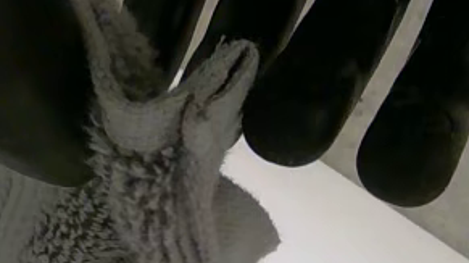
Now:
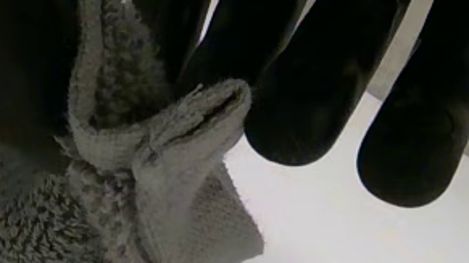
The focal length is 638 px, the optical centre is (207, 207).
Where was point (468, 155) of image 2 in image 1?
[446, 243]
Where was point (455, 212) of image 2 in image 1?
out of view
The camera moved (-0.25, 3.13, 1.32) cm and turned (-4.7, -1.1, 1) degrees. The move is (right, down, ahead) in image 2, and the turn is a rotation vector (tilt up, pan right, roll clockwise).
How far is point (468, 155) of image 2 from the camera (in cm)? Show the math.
Same point in image 1: (446, 243)
Lens distortion: small
With the camera's turn undone = (446, 243) rotated by (4.7, 1.1, -1) degrees = (460, 186)
Parallax in y = 186 - 155 = 31 px
Pixels from centre = 186 - 207 = -21 px
Depth = (focal length * move down - pixels from centre * move ahead) / parallax = (638 * 3.13 - (-21) * 1.32) / 31 = (1996.94 - (-27.72)) / 31 = 2024.66 / 31 = 65.3 cm
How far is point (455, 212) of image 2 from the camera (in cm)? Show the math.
Same point in image 1: out of view, so can't triangulate
Estimated depth: about 45.1 cm
